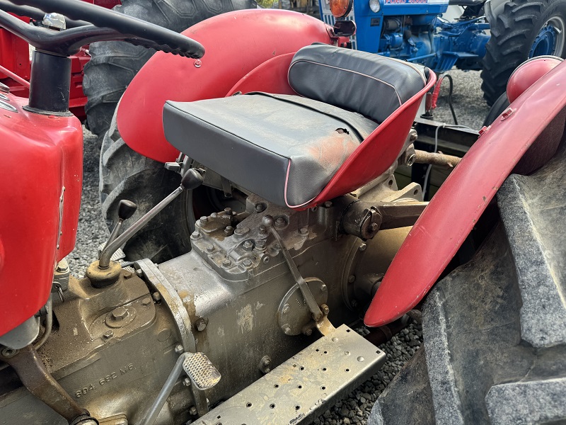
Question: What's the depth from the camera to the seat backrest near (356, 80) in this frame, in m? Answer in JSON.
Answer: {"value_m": 1.789}

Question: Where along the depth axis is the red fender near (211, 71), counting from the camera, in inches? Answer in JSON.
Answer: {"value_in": 75.1}

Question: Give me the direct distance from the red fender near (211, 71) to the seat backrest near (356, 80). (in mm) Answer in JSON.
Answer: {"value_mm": 437}

